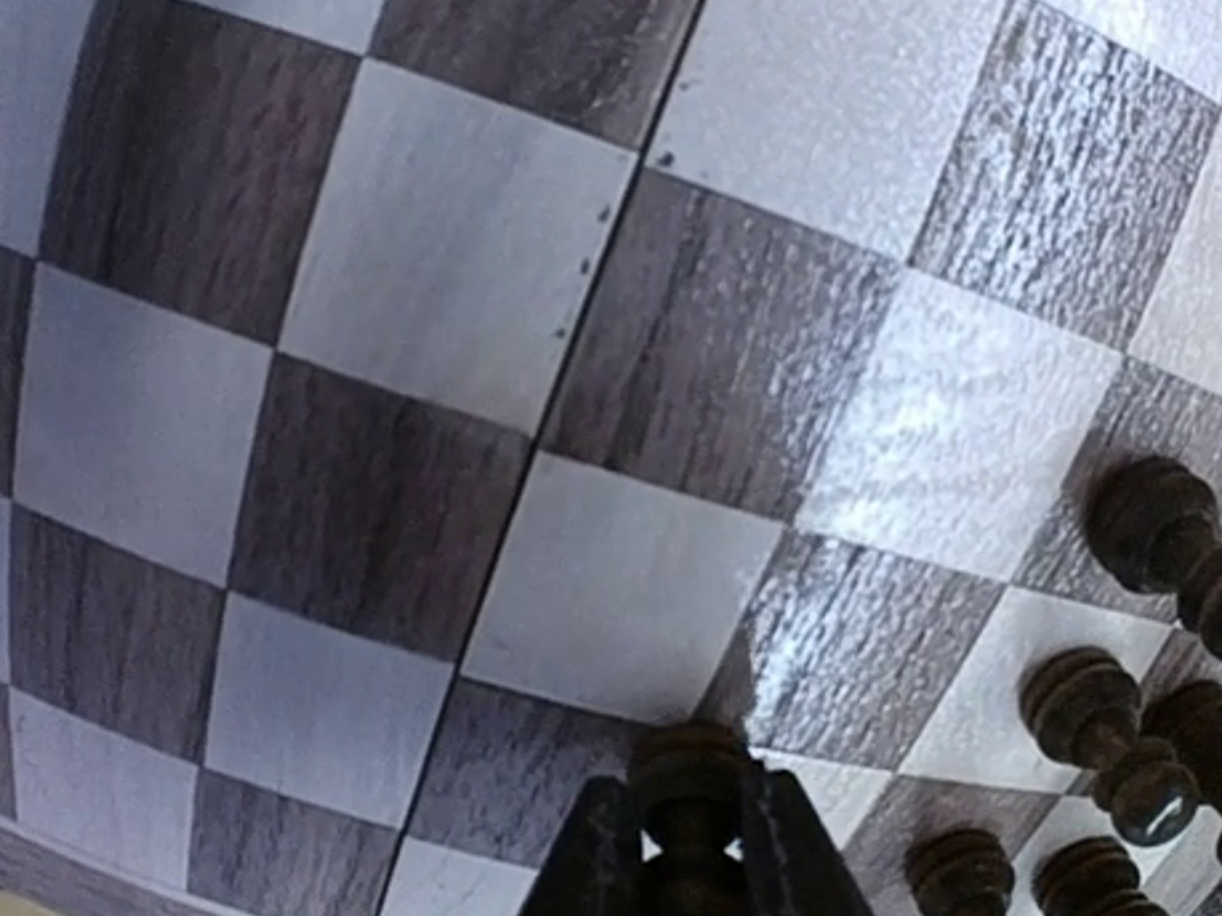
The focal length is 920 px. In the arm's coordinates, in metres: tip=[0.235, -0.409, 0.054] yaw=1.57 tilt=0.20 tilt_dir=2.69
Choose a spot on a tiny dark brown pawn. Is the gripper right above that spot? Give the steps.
Tiny dark brown pawn: pixel (1154, 523)
Going straight down, the gripper lands at: (686, 754)
Offset right in the image: about 0.053 m
Offset up in the image: about 0.030 m
Image right, in the arm's axes = (cos(yaw), sin(yaw)) = (cos(1.57), sin(1.57)) = (0.001, 1.000)
Image up, in the arm's axes = (-sin(yaw), cos(yaw)) = (-1.000, 0.001)
Move = offset right * image right + offset up * image up = 0.053 * (0.001, 1.000) + 0.030 * (-1.000, 0.001) = (-0.030, 0.053) m
New position = tip + move = (0.235, -0.409) + (-0.030, 0.053) = (0.205, -0.356) m
Length of the move = sqrt((-0.030)^2 + 0.053^2) = 0.061 m
Lined up (within 0.02 m)? 0.061 >= 0.02, so no
